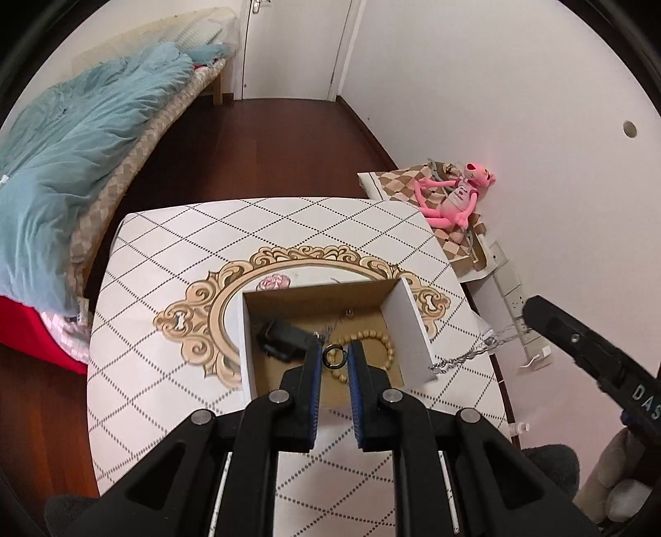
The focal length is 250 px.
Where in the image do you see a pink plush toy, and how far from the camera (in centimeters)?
[455,198], 75.3 centimeters

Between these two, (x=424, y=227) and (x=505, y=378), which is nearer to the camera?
(x=424, y=227)

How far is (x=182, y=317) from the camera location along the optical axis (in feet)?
0.887

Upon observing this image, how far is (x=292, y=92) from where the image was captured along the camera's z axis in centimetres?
179.2

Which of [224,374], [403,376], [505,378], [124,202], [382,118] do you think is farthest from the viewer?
[382,118]

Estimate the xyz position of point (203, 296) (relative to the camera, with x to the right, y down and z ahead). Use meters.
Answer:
(-0.164, 0.019, 0.292)

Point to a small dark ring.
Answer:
(334, 356)

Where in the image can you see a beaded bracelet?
(386, 344)

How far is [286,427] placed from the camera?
2.76 inches

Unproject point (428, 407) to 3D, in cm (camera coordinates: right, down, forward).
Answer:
(11.8, 15.5, 26.9)

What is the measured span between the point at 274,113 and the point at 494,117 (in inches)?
62.37

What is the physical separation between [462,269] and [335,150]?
42.21 inches

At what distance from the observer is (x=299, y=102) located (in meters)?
1.812

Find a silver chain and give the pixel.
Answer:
(471,355)

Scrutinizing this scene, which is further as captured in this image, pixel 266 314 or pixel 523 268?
pixel 523 268

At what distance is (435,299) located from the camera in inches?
14.16

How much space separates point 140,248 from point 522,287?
0.942 metres

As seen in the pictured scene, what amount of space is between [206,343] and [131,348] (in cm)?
10.5

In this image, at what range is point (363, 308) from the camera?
320 mm

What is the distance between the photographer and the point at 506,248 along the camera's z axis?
0.679 m

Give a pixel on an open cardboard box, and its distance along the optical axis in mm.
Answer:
[407,326], 271 mm

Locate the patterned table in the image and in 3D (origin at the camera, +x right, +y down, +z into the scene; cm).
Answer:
(174, 397), at (-17.6, 12.8, 21.9)

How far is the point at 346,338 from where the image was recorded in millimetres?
298
